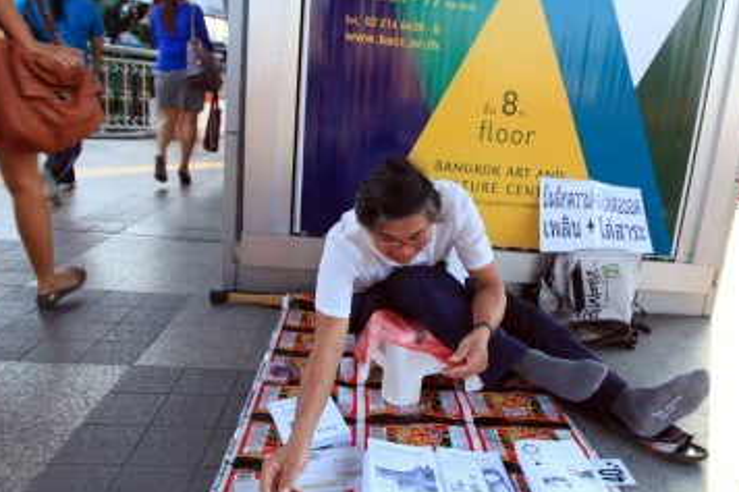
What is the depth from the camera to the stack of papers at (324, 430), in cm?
196.9
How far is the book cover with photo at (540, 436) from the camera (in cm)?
209.2
